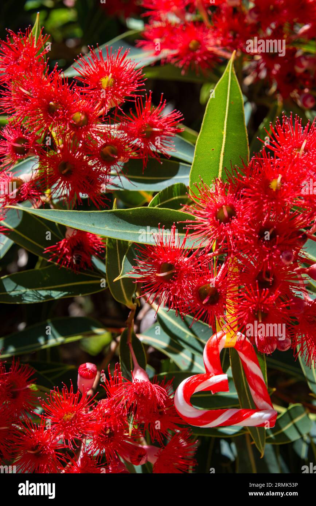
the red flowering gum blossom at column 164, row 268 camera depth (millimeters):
374
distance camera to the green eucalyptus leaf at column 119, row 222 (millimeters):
371
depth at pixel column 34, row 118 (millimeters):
402
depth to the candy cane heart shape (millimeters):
369
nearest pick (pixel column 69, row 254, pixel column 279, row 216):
pixel column 279, row 216
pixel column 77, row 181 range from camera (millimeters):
404
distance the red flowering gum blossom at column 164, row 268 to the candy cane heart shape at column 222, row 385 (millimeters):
68
